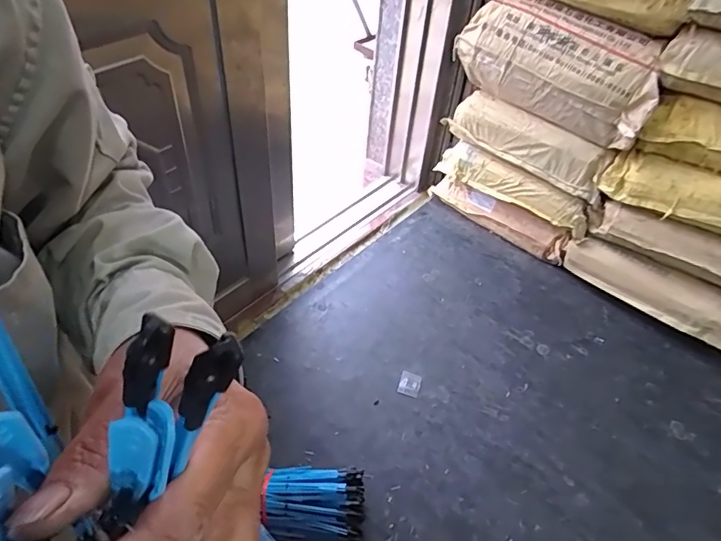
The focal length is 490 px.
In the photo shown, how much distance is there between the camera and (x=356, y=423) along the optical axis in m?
1.028

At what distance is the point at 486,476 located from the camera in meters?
0.978

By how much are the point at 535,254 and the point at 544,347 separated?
0.293m

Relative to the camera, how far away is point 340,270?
1340 millimetres

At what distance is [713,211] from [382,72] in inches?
35.18

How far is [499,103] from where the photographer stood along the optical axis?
4.216ft

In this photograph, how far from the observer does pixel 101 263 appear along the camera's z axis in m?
0.241

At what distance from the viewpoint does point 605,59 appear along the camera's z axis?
3.563 feet

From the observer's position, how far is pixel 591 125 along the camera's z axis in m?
1.147

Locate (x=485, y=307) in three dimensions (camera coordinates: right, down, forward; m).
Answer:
(0.310, 0.092, 1.272)

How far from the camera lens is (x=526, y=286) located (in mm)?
1329

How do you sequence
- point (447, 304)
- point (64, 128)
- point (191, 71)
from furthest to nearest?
point (447, 304) > point (191, 71) > point (64, 128)

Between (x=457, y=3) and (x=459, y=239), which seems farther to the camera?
(x=459, y=239)

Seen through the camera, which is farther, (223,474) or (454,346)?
(454,346)

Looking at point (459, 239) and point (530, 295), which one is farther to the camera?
point (459, 239)

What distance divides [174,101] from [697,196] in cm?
105.8

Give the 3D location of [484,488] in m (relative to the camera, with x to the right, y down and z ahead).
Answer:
(0.232, 0.413, 0.960)

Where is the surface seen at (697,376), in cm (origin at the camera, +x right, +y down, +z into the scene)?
(74.1, 23.5, 115.8)

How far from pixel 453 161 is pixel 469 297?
1.248 feet

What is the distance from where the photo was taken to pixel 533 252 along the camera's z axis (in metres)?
1.394

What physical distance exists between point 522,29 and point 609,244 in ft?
1.780

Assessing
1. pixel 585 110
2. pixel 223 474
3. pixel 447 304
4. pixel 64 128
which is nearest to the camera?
pixel 223 474

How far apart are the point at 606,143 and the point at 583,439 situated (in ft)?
2.121
